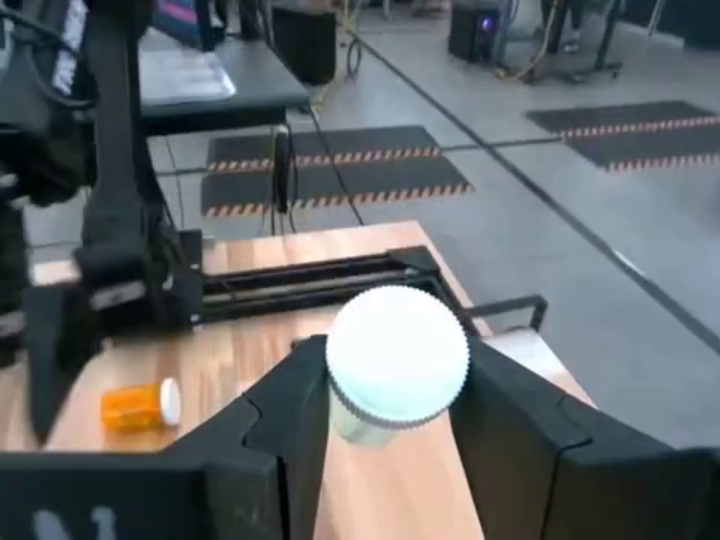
Q: Which is the more distant of the surface at column 501, row 335 and the surface at column 587, row 198?
A: The farther one is the surface at column 587, row 198.
Q: How far from the camera would you say the surface at column 521, row 158 is (m)?
A: About 2.98m.
Q: Find the difference in distance from the camera, the surface at column 425, row 71 versus the surface at column 450, row 221. Measure in m.
A: Estimated 2.05m.
Q: Say whether the surface at column 350, row 240 sits closer to the lens than the surface at column 387, row 171 does.
A: Yes.
Q: The surface at column 350, row 240 and the surface at column 587, row 198: distance (m)?
A: About 2.22m, straight-line.
